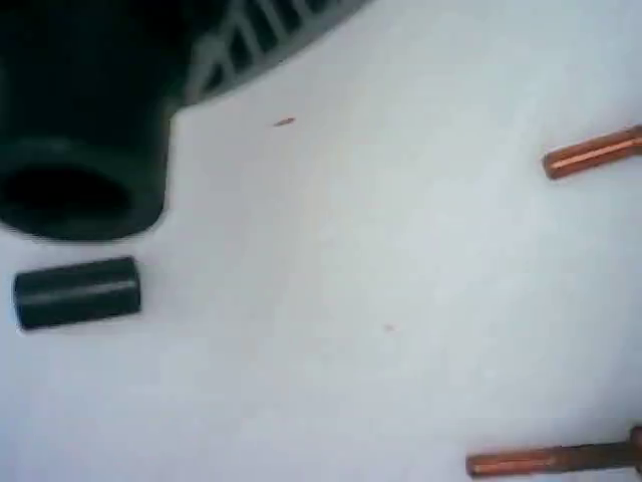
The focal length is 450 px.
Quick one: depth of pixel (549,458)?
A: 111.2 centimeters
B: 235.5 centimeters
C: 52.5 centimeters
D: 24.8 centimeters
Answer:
D
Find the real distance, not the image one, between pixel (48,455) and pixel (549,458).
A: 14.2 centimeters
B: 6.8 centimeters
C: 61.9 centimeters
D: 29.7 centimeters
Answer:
D
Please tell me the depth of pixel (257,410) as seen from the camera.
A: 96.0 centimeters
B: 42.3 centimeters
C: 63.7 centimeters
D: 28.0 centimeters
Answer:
D
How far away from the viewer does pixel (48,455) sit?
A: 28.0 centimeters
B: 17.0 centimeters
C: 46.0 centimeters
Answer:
A
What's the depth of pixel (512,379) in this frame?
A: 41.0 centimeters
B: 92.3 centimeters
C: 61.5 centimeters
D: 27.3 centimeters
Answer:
D
